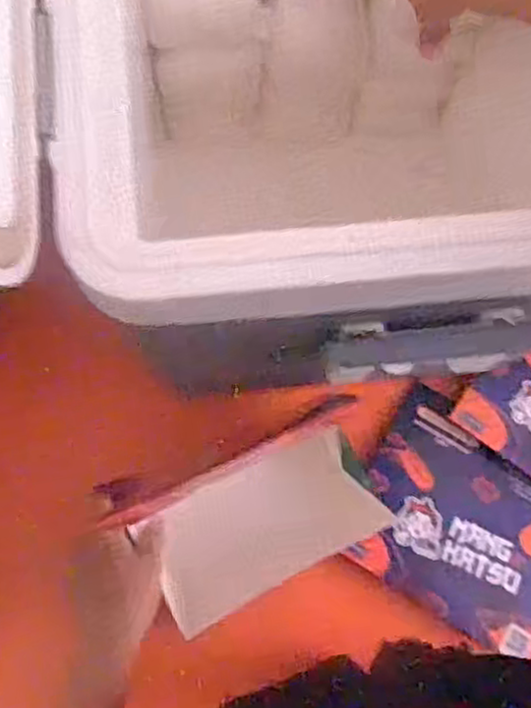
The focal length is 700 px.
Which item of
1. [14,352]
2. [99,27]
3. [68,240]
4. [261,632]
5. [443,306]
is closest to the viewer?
[68,240]

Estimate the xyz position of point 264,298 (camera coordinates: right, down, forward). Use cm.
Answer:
(-0.1, -2.5, 31.0)

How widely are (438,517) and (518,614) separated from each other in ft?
0.292

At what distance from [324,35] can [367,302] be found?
0.310 meters

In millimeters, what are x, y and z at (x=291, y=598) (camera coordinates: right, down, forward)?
(19, 185, 551)

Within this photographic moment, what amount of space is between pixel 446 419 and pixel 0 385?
0.382 meters

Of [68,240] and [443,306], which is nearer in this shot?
[68,240]

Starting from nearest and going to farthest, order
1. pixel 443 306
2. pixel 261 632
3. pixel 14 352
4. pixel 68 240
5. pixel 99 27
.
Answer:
pixel 68 240
pixel 99 27
pixel 443 306
pixel 261 632
pixel 14 352

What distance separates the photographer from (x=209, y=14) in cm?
50.6

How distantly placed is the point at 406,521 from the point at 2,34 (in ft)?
1.531

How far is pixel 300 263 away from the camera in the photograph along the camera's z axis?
0.311 m

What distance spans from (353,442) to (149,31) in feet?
1.174

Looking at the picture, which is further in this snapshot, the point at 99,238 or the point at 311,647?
the point at 311,647

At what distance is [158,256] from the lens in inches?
11.17

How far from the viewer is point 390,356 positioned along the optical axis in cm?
60.4

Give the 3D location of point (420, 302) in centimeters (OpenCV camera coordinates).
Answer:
(7.0, -2.4, 32.4)

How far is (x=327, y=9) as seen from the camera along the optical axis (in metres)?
0.521

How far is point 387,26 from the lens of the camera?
0.527 metres

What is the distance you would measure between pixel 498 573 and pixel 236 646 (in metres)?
0.213

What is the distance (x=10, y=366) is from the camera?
59.8cm

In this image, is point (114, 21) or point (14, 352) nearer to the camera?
point (114, 21)

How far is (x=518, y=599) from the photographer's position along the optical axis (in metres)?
0.572

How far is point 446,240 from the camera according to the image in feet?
1.025
